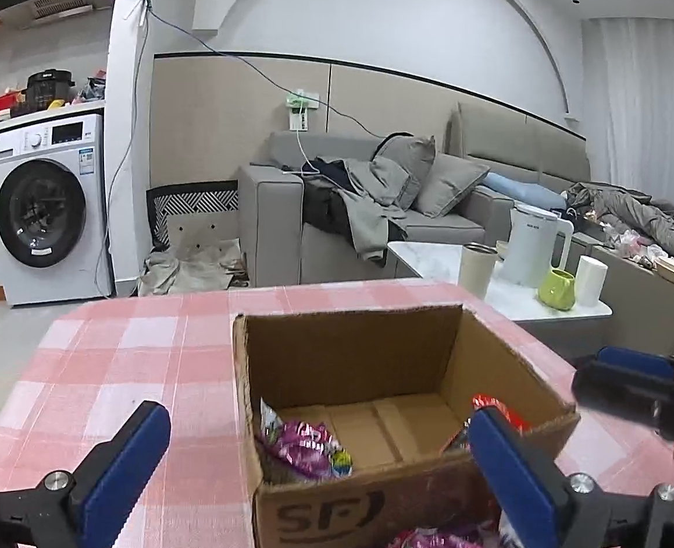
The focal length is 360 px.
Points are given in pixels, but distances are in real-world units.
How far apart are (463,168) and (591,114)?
7.932 feet

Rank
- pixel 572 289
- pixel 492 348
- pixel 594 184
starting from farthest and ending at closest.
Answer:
pixel 594 184
pixel 572 289
pixel 492 348

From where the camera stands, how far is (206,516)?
0.202 metres

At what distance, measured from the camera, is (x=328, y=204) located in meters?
1.460

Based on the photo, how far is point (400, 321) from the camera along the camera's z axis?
0.284 meters

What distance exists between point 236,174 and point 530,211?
5.512 feet

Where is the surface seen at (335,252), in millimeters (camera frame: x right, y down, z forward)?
(-7, -93, 1539)

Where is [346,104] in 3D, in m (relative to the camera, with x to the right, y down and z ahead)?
(0.069, -1.112, 2.158)

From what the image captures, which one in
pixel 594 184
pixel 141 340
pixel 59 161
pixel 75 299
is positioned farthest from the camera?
pixel 594 184

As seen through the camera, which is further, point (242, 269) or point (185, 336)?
point (242, 269)

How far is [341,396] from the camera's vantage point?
11.87 inches

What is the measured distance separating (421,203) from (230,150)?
1162 millimetres

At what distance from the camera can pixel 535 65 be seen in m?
2.583

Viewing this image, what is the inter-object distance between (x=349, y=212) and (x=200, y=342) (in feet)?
3.735

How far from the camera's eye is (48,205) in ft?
4.241

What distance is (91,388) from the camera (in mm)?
310

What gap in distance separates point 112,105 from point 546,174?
10.543 ft

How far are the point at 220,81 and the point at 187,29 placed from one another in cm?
44.6

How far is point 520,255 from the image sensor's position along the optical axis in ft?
3.257

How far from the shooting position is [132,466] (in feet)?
0.225

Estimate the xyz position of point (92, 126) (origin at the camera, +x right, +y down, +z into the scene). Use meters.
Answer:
(-1.032, -0.662, 1.173)

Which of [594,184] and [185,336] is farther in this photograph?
[594,184]

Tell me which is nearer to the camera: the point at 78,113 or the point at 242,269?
the point at 78,113
